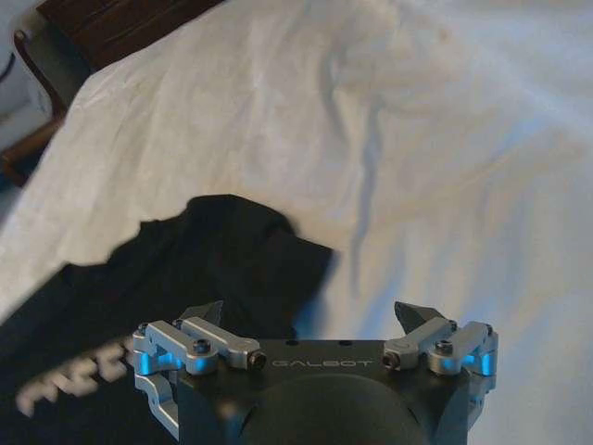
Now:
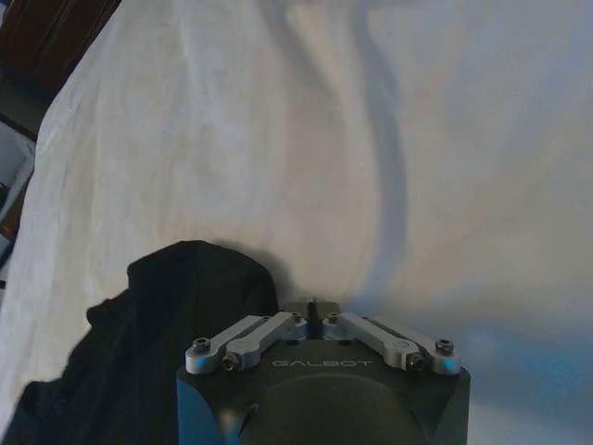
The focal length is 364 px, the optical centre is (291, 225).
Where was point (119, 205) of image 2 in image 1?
[174, 165]
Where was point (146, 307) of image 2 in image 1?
[196, 225]
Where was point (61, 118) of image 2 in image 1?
[113, 87]
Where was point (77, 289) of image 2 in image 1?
[120, 212]
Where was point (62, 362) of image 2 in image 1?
[98, 255]
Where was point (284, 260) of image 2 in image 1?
[296, 218]
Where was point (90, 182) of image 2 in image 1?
[143, 143]
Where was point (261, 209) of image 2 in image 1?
[289, 190]
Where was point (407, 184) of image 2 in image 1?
[373, 195]
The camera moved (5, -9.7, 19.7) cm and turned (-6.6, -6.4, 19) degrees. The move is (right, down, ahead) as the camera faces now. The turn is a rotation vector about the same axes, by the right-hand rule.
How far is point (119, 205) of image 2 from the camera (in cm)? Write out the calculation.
Same point in image 1: (174, 165)
Lens distortion: small
Corrected for the turn = (174, 165) rotated by (6.6, 6.4, -19) degrees = (195, 159)
Shift in x = 195 - 119 = 76 px
Pixels from centre = 195 - 291 = -96 px
Depth = (focal length * move right - pixels from centre * move ahead) / shift = (364 * 5 - (-96) * 19.7) / 76 = (1820 - (-1891.2)) / 76 = 3711.2 / 76 = 48.8 cm
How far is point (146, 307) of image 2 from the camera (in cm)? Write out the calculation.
Same point in image 1: (196, 225)
Lens distortion: small
Corrected for the turn = (196, 225) rotated by (6.6, 6.4, -19) degrees = (236, 208)
Shift in y = 208 - 307 = -99 px
Pixels from centre = 208 - 225 = -17 px
Depth = (focal length * move down - pixels from centre * move ahead) / shift = (364 * (-9.7) - (-17) * 19.7) / (-99) = (-3530.8 - (-334.9)) / (-99) = -3195.9 / (-99) = 32.3 cm
